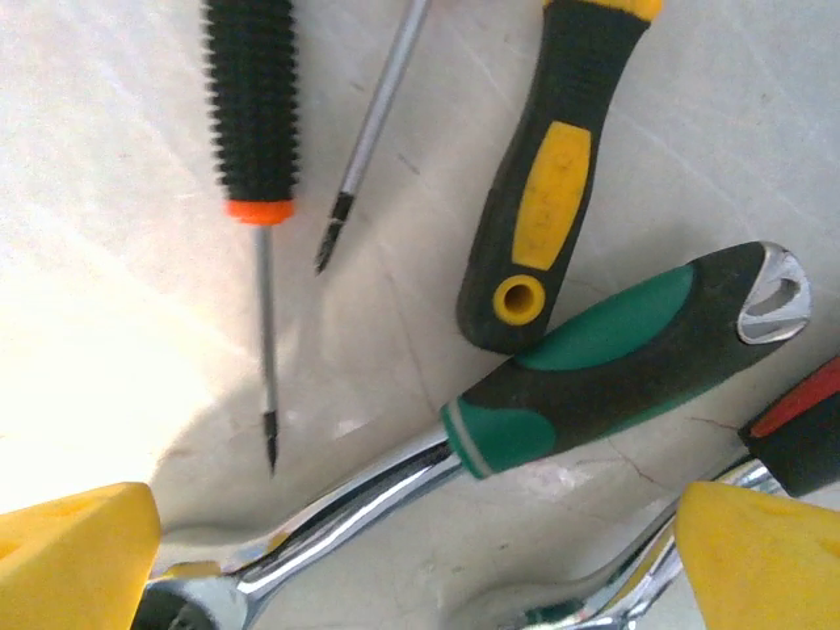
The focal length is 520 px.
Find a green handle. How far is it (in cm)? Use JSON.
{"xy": [649, 348], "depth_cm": 8.4}
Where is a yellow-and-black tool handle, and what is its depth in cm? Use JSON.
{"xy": [538, 200], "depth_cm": 8.0}
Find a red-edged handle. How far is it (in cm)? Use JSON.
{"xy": [794, 436], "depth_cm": 9.6}
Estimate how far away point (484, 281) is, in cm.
8.4
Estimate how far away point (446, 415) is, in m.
0.095
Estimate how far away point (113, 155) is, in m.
0.089
